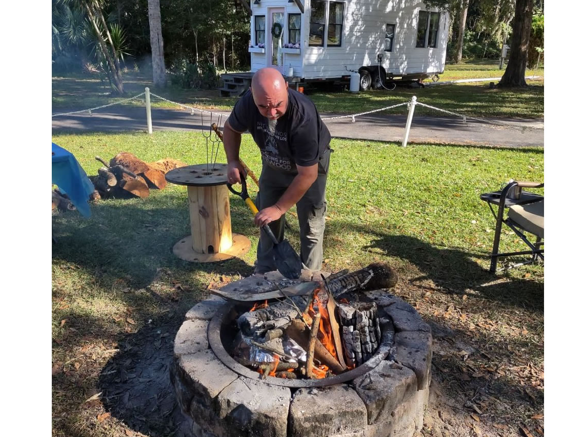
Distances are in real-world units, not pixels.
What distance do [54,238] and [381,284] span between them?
342cm

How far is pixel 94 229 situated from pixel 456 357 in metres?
3.91

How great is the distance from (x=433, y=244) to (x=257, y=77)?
9.70ft

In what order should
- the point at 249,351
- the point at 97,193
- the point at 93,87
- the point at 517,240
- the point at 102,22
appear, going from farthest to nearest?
1. the point at 93,87
2. the point at 102,22
3. the point at 97,193
4. the point at 517,240
5. the point at 249,351

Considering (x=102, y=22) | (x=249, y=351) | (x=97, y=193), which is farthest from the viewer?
(x=102, y=22)

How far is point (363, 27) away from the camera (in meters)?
16.8

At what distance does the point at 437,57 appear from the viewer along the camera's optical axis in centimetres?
2021

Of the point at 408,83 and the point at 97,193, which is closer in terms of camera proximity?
the point at 97,193

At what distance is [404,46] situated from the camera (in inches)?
729

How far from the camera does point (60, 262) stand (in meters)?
4.54

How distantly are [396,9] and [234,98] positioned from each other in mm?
7174

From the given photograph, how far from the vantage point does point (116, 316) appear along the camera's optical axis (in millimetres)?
3735

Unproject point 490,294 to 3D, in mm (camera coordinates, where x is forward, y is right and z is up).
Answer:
(4090, 1702, -654)

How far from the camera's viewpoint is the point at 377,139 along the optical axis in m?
9.84

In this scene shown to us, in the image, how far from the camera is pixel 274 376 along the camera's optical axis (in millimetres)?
2527

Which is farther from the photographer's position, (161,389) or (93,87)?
(93,87)

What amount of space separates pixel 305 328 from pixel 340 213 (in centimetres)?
314

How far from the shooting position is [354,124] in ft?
37.3

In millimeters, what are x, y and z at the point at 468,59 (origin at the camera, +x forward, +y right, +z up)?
(33544, 12521, 11219)

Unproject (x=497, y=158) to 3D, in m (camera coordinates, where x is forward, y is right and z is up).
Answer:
(8.37, 3.61, 1.05)

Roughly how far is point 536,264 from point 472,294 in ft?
3.15

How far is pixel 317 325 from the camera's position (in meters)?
2.57

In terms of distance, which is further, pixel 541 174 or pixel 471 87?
pixel 471 87
